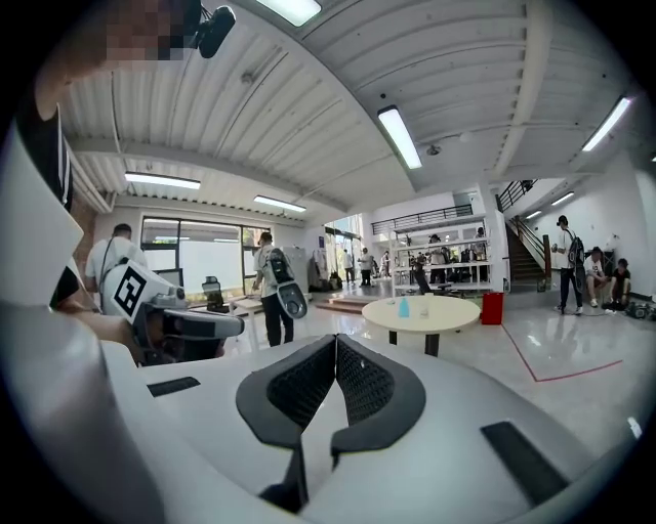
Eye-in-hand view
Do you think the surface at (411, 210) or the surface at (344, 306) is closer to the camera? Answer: That would be the surface at (344, 306).
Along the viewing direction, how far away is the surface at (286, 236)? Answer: Roughly 4.99 m from the viewpoint.
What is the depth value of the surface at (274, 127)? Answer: I'd say 1.47 m.
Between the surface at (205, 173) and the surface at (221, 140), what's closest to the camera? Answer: Closer: the surface at (221, 140)
